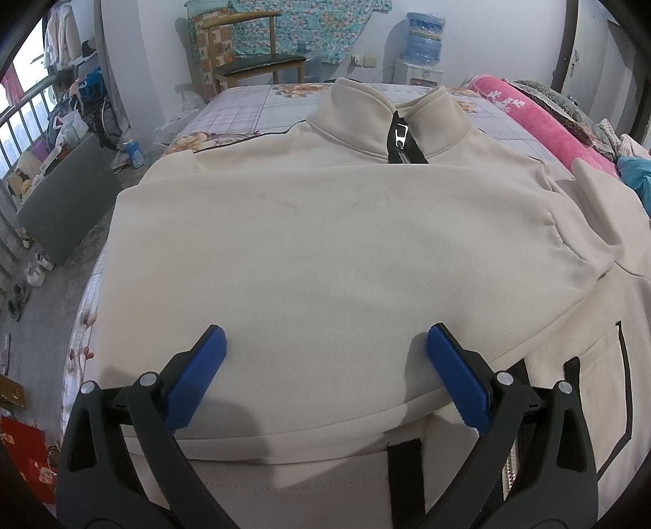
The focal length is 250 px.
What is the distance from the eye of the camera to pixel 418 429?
3.39 inches

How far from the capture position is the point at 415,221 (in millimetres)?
143

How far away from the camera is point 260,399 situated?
0.089m

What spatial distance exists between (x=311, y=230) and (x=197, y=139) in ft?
0.729

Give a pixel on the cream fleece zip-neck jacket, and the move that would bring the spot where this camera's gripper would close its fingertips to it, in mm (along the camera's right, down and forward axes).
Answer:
(325, 252), offset (-1, -38, -5)

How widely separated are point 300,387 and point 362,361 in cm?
2.8

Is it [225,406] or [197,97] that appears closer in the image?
[225,406]

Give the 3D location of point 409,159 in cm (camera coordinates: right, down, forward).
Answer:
(7.3, -8.9, 20.2)

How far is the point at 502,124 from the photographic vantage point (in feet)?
0.995

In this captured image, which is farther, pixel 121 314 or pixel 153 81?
pixel 153 81

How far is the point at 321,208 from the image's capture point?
15.1 centimetres

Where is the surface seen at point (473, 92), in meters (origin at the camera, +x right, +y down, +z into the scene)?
(0.339, -0.387, 0.409)

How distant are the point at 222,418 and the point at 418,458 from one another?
0.087m

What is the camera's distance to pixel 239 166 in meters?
0.192

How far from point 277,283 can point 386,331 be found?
0.055 meters

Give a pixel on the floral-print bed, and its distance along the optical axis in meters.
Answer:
[252,106], 0.311 meters

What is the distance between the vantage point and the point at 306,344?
0.329 feet

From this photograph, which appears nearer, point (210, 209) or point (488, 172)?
point (210, 209)

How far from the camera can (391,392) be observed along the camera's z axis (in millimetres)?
90
